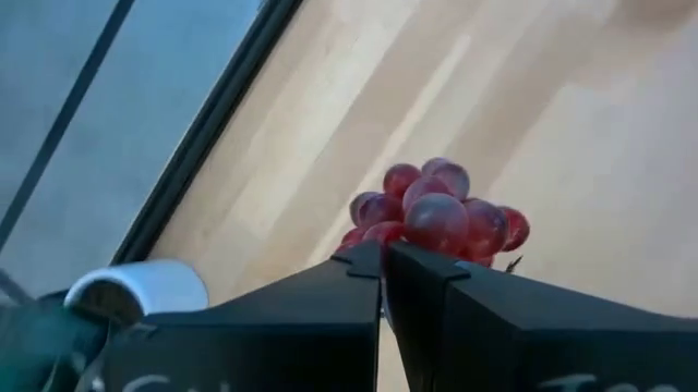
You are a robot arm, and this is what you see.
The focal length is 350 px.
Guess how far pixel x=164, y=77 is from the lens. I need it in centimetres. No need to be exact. Approx. 124 centimetres.
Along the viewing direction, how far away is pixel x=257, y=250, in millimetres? Approx. 337 millimetres.
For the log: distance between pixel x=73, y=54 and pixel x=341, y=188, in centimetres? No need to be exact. Approx. 160 centimetres.
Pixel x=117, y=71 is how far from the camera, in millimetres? Approx. 1296 millimetres.
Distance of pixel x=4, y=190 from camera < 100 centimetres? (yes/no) No.
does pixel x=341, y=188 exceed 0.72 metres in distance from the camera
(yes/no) No.
